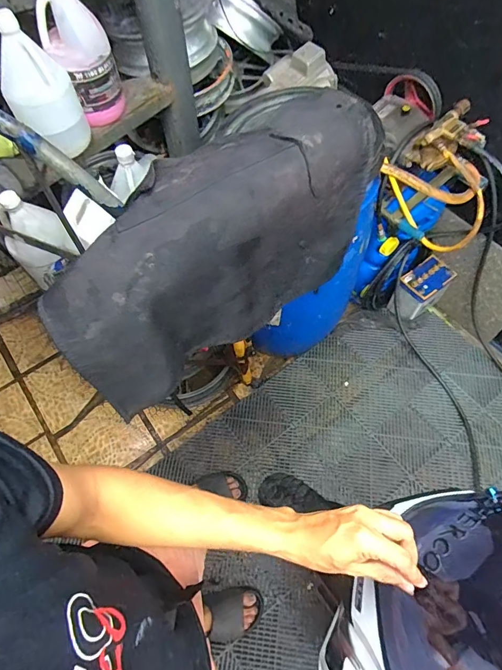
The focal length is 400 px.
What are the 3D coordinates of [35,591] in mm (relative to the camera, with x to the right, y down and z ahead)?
(-118, 141, 208)

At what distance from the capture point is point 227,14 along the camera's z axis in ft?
4.310

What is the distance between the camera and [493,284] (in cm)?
144.3

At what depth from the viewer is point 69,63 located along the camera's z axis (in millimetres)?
967

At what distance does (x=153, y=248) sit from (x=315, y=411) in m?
1.093

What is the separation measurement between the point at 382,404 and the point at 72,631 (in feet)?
4.567

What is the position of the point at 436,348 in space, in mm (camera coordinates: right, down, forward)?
(737, 60, 1584)

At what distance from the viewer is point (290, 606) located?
3.768 feet

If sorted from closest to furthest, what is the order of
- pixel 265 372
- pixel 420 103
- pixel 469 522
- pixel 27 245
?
pixel 469 522
pixel 27 245
pixel 420 103
pixel 265 372

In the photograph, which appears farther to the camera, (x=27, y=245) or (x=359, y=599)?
(x=27, y=245)

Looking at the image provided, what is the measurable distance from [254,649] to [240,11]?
1.942 meters

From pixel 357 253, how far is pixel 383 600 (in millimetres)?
851

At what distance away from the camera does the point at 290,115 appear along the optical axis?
0.617 m

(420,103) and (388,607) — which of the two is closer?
(388,607)

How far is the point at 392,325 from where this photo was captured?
5.290 feet

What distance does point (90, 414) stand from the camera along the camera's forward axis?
1.472 m

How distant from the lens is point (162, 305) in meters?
0.538

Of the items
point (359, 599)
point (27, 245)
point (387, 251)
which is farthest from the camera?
point (387, 251)

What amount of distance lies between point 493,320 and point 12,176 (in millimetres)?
1614

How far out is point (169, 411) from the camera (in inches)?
57.40

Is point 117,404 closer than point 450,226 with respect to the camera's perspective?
Yes

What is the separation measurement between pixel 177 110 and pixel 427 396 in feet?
4.248

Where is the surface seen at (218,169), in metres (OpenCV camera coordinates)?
(-0.043, -0.219, 0.544)
